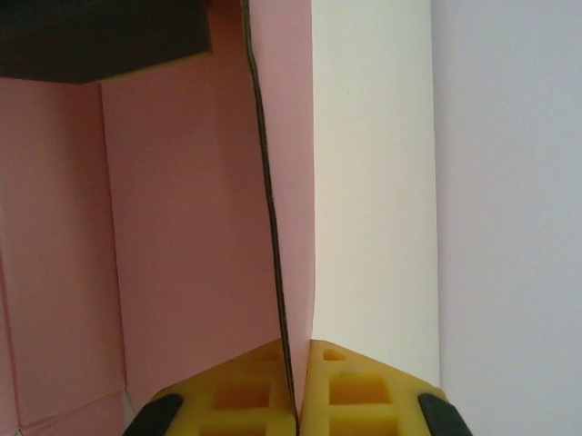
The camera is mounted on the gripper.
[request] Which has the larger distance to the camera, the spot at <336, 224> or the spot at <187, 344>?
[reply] spot at <336, 224>
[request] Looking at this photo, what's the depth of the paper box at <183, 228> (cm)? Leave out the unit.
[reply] 14.4
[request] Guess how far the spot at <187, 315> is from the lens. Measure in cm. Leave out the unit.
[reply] 14.9
